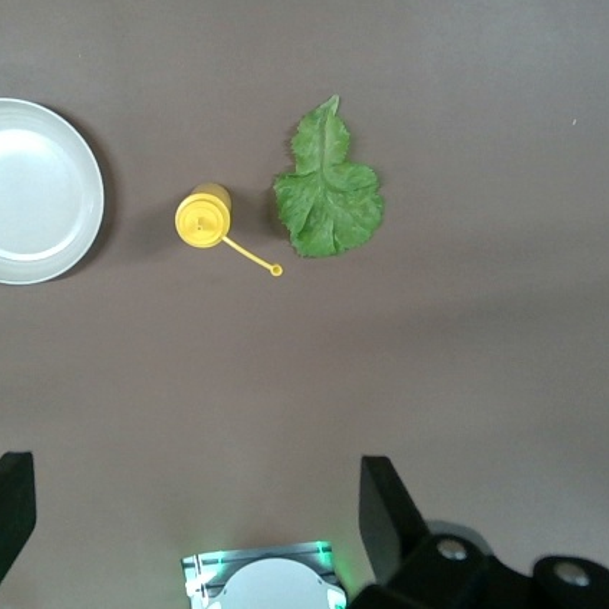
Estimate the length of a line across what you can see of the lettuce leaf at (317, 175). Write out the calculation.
Real size ≈ 14.1 cm
Edge pixels: (296, 132), (352, 246)
Apparent size = √((352 - 296)² + (246 - 132)²) = 127 px
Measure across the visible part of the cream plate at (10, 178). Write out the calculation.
Real size ≈ 19.7 cm
Edge pixels: (10, 99), (10, 283)
Apparent size = 283 - 99 = 184 px
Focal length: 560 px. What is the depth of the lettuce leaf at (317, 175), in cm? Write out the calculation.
Distance = focal length × real size / apparent size = 560 × 14.1 / 127 = 62.2 cm
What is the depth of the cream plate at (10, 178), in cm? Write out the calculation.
Distance = focal length × real size / apparent size = 560 × 19.7 / 184 = 60.0 cm
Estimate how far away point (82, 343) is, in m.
0.656
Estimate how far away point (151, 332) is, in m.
0.653
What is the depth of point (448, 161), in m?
0.609
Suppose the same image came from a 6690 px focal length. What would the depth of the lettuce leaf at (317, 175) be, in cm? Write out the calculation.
Distance = focal length × real size / apparent size = 6690 × 14.1 / 127 = 742.7 cm
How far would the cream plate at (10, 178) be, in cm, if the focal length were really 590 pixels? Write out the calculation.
Distance = focal length × real size / apparent size = 590 × 19.7 / 184 = 63.2 cm
